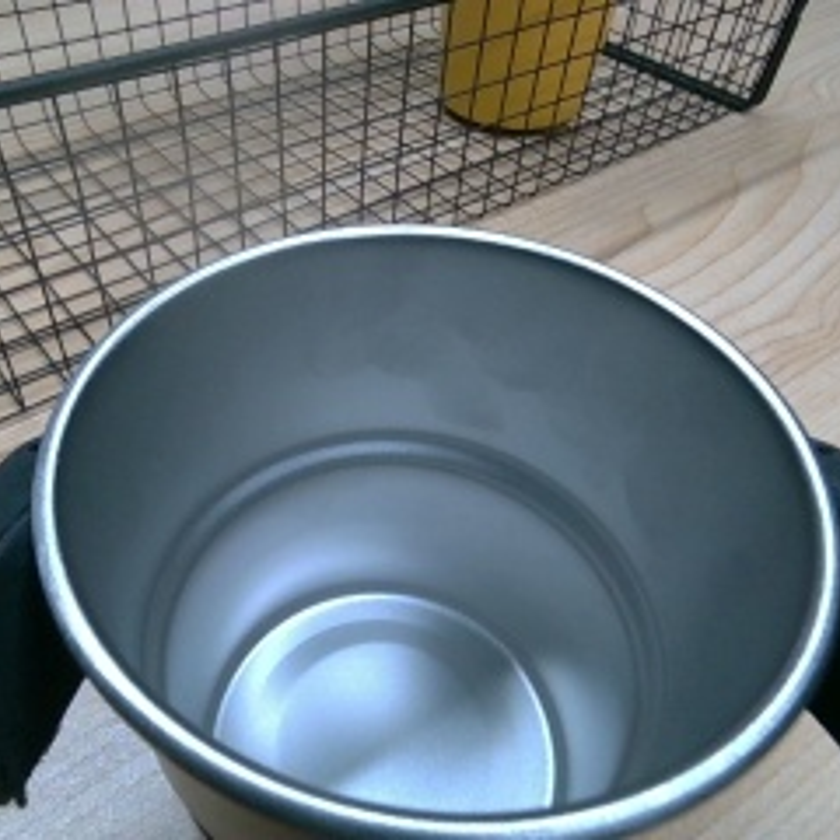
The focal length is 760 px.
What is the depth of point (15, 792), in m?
0.07
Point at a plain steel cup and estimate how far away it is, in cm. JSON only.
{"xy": [439, 540], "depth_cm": 12.6}
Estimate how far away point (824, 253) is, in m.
0.25
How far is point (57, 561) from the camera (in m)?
0.06
